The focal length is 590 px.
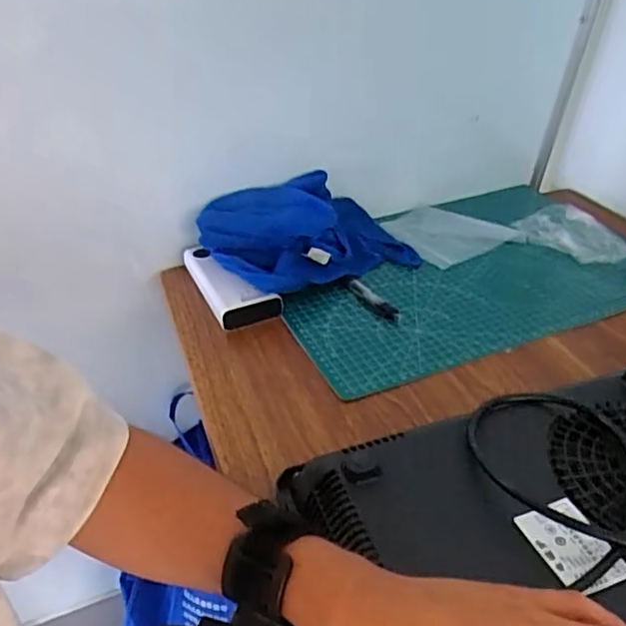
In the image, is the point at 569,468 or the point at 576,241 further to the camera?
the point at 576,241

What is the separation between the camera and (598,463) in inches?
15.35

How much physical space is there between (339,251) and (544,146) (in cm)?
35.4

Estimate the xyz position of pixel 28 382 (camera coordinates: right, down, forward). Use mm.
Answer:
(-173, 42, 357)

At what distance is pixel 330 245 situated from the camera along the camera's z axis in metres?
0.674

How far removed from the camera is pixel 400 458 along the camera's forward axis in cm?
39.2

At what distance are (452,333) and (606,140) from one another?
0.481 meters

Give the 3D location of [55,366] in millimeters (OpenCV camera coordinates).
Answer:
(-162, 34, 370)

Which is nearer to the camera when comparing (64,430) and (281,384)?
(64,430)

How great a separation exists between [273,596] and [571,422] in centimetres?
24.8

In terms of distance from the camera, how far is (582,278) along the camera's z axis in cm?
65.9

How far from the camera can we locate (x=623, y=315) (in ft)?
1.951

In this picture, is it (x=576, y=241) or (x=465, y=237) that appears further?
(x=465, y=237)

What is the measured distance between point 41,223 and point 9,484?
78.7 cm

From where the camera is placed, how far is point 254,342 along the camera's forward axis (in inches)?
23.41

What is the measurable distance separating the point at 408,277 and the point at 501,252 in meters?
0.131

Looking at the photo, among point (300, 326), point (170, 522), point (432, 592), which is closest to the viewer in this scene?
point (432, 592)

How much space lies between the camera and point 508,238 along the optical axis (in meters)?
0.735

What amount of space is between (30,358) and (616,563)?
0.363 m

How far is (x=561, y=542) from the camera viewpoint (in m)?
0.346

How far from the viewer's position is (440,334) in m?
0.589

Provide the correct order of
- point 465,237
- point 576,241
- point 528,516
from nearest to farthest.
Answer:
point 528,516, point 576,241, point 465,237

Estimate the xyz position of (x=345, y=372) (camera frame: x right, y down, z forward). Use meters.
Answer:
(0.030, 0.055, 0.542)
